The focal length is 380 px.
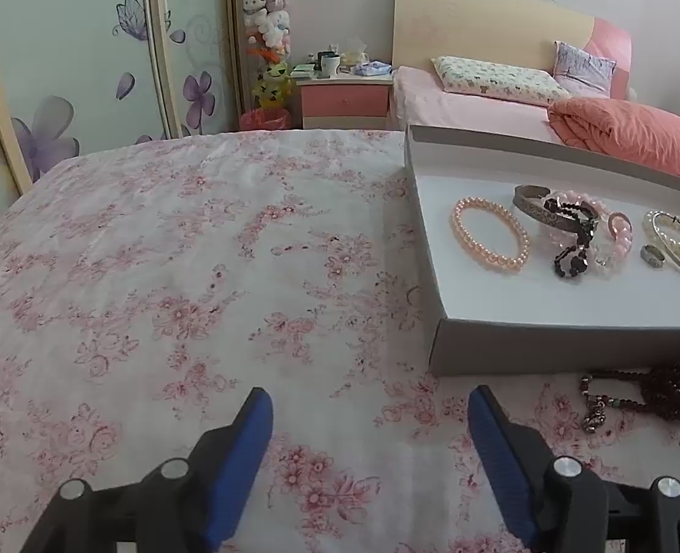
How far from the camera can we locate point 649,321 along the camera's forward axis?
168mm

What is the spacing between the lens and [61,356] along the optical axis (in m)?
0.16

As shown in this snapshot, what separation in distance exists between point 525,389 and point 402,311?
70 mm

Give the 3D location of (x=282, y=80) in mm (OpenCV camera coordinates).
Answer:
(-314, -1028, 1777)

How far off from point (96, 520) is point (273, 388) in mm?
100

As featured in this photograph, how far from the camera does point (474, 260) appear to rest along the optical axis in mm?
208

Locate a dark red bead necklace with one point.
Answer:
(662, 392)

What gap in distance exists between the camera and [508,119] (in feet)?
4.22

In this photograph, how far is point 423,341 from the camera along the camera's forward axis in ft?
0.55

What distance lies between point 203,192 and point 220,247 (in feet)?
0.27

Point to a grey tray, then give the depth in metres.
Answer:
(619, 340), 0.128 metres

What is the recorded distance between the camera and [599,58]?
154.7 cm

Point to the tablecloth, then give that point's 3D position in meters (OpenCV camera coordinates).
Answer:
(158,300), at (-0.101, 0.012, 0.192)

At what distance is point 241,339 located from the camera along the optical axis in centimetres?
17.2

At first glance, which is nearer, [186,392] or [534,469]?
[534,469]

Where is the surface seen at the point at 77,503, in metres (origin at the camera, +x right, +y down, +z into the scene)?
(-0.059, 0.048, 0.056)

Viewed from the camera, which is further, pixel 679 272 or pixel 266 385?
pixel 679 272

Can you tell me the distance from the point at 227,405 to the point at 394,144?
0.28 m

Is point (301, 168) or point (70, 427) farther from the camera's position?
point (301, 168)

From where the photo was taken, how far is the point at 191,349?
0.17 meters
